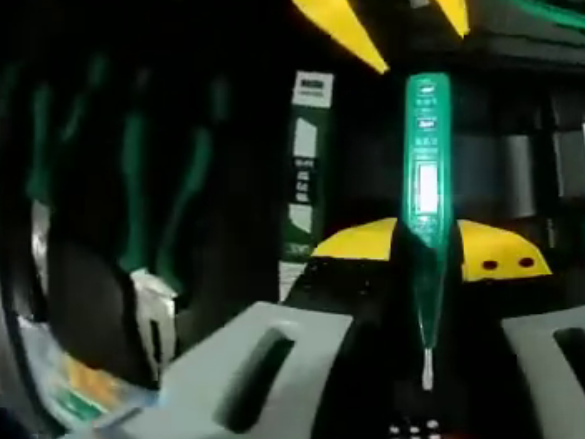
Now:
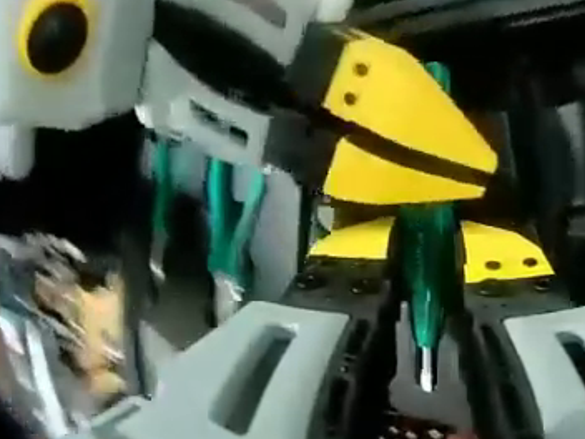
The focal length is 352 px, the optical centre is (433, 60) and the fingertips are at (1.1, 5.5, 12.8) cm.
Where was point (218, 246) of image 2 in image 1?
[138, 241]
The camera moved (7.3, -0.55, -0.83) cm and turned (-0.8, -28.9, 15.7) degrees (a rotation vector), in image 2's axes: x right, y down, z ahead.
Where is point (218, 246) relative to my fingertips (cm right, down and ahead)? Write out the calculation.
Match in image 1: (138, 241)
Lens distortion: significant, but it mostly cancels in the depth
With the camera's turn undone = (138, 241) rotated by (0.8, 28.9, -15.7) degrees = (407, 237)
Disparity in x = 407 - 218 = 189 px
Pixels from centre = 407 - 433 = -26 px
Depth = (focal length * move right - pixels from centre * move ahead) / disparity = (352 * 7.3 - (-26) * (-0.83)) / 189 = (2569.6 - 21.58) / 189 = 2548.02 / 189 = 13.5 cm
Right of the camera ≈ -10.9 cm
Down from the camera ≈ 9.5 cm
Offset = (right, down, depth) - fingertips = (-10.9, 9.5, 13.5) - (1.1, 5.5, 12.8) = (-12.0, 4.0, 0.7) cm
Would closing now pinch that exact spot? no
